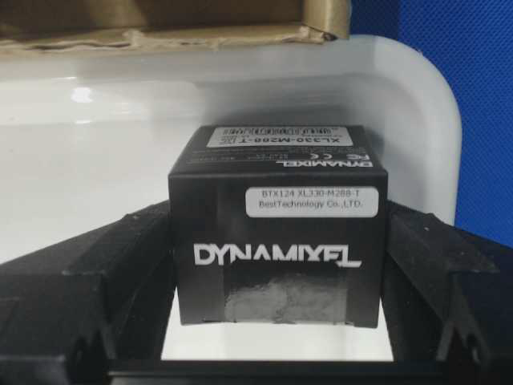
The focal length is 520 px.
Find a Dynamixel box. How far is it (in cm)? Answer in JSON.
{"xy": [278, 220], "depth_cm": 13.2}
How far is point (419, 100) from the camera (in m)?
0.145
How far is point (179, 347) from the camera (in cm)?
21.9
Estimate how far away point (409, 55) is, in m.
0.140
